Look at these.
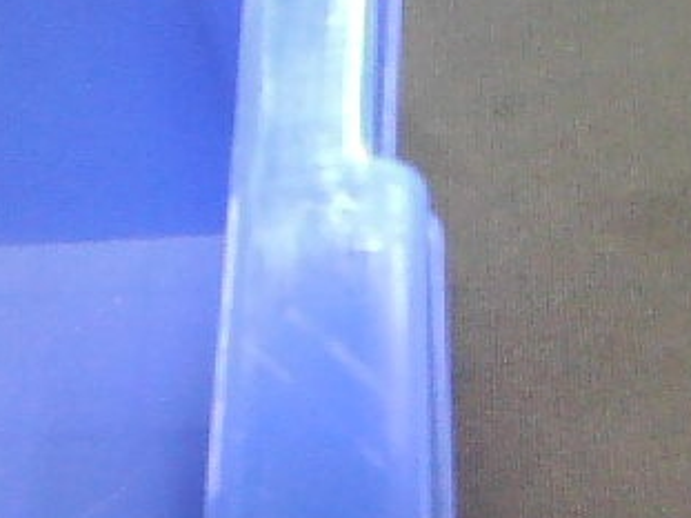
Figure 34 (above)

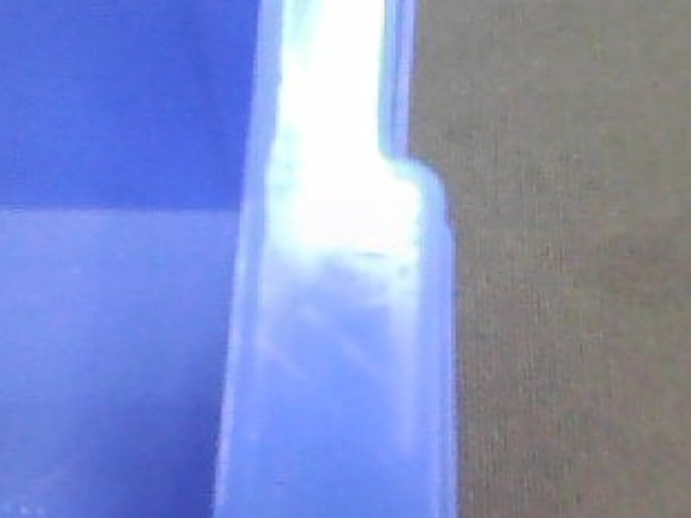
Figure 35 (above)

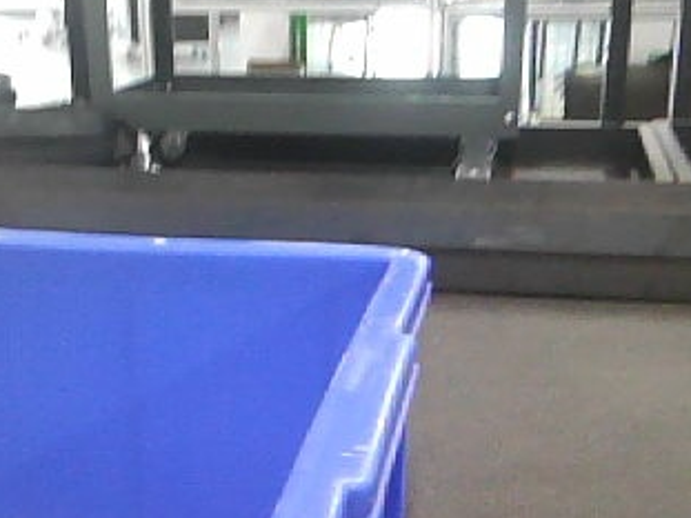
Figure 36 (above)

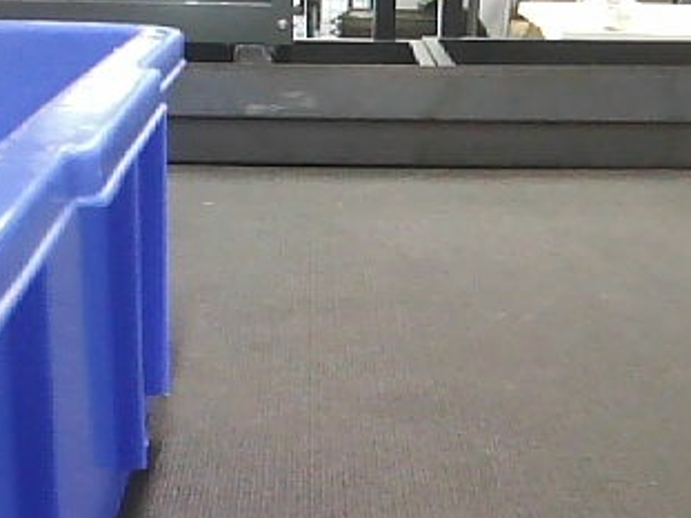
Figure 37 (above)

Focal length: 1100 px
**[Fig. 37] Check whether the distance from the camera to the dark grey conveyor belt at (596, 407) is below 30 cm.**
No

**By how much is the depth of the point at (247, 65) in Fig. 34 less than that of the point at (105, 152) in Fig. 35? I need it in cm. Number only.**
16.3

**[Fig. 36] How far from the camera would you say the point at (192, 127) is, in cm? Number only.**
179.2

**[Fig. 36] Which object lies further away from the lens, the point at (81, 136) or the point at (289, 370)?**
point at (81, 136)

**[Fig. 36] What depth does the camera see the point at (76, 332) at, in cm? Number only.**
54.2

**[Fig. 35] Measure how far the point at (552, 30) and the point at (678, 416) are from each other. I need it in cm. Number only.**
22.1

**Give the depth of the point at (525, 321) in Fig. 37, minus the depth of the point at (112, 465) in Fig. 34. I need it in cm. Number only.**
32.6

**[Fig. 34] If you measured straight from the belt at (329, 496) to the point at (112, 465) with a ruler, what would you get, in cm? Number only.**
20.3

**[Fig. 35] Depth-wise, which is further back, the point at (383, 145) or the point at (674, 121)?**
point at (674, 121)

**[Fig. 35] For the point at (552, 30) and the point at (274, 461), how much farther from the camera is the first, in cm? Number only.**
45.3

